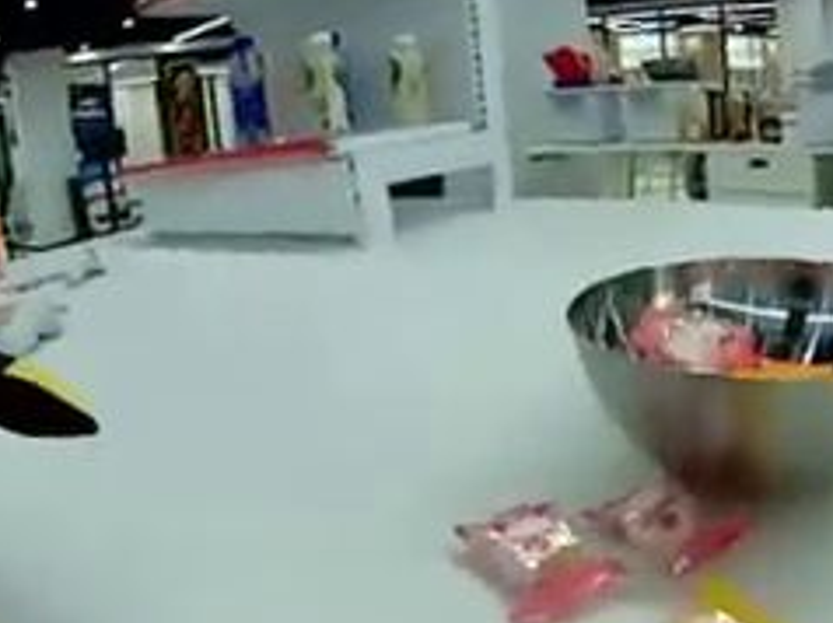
Move the bowl at (831, 351), not the camera: which way, horizontally, gets it centred in the image?
Left
The bowl at (831, 351) doesn't move. Which direction in the frame, up or down, does the pink packet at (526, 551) have to travel to reach it?
Up
With the bowl at (831, 351) as the goal, is the required motion of the pink packet to the left or to the right in the image?
Right
Is the pink packet slimmer than 0.99 inches?
No
